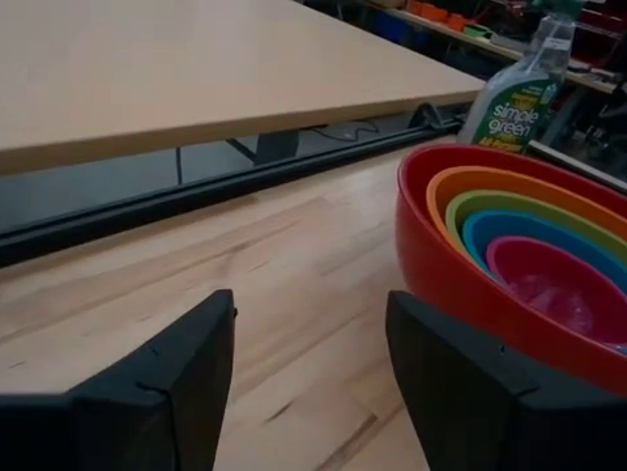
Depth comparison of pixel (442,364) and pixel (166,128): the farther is pixel (166,128).
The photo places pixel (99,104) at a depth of 0.435 meters.
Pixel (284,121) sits 0.557 meters from the camera.
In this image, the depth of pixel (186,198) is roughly 0.387 meters.
